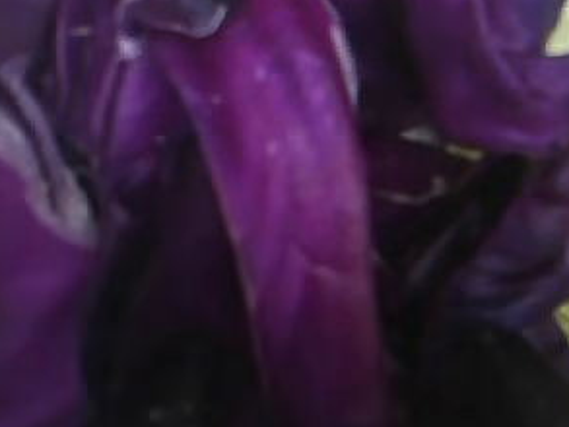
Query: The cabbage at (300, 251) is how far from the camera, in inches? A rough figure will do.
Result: About 4 in.
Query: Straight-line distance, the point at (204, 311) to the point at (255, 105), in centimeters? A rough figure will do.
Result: It comes to 3 cm.
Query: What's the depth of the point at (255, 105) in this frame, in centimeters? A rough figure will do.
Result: Its depth is about 10 cm.
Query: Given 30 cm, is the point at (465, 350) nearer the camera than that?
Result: Yep.
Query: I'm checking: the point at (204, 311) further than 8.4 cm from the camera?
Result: Yep.
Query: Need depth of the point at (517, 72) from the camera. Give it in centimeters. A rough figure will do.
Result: 10 cm from the camera.
